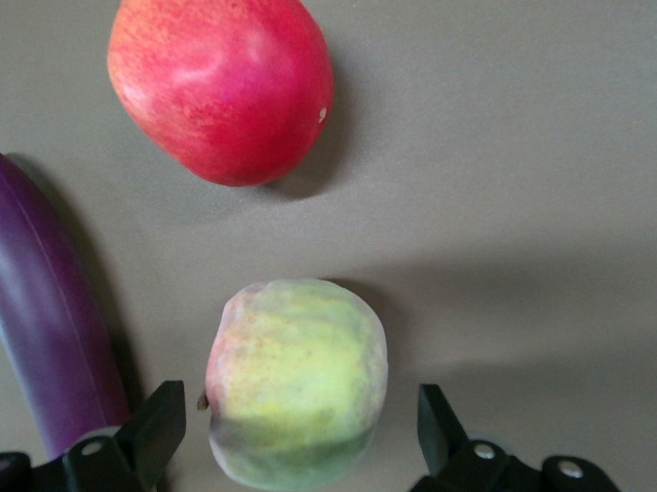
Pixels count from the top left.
checking depth order, the spot seen at x=296, y=380 or pixel x=45, y=256 nearer the camera?
the spot seen at x=296, y=380
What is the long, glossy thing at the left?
An eggplant
depth from camera for pixel x=115, y=198
(Unit: millimetres)
about 204 millimetres
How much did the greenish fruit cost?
I can't tell its price from the photo.
If I drew a straight line from the spot seen at x=296, y=380 to pixel x=234, y=245, how long would it be (millimetres)?
about 88 millimetres
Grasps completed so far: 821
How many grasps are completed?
821 grasps have been completed so far.
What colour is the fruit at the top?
Red
